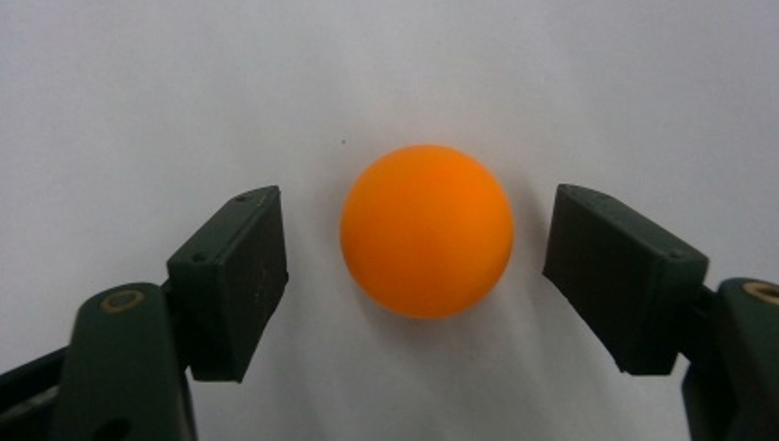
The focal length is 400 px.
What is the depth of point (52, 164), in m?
0.122
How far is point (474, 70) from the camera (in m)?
0.114
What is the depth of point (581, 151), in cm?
11.2
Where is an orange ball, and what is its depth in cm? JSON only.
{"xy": [425, 215], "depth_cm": 8.3}
